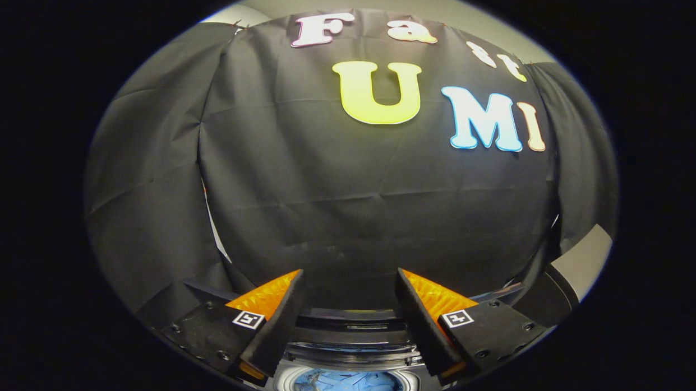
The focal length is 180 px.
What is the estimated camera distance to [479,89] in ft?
1.54

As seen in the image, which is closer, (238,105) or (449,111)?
(238,105)

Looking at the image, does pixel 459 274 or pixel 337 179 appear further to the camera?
pixel 459 274

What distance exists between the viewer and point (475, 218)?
0.60 metres

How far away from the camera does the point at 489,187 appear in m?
0.57

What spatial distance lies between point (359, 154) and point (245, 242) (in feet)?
1.73

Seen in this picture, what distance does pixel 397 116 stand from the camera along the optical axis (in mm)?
561

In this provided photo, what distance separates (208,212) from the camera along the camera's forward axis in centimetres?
47.6

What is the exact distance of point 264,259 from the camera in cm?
59.1

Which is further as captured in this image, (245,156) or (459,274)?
(459,274)

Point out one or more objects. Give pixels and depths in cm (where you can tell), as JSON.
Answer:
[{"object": "raised lid", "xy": [349, 315]}, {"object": "black cloth wall", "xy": [349, 207], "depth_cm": 61.6}, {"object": "washing machine", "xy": [349, 353]}, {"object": "pale grey panel", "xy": [581, 257]}]

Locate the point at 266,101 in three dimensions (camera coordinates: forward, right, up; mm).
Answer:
(494, -274, 366)

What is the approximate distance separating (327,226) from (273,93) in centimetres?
56.8

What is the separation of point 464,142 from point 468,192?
8.62 inches

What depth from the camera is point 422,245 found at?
25.58 inches

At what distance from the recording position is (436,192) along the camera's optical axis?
0.61 m

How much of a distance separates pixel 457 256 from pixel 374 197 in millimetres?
479

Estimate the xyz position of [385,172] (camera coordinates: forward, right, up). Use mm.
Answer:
(604, 126, 88)
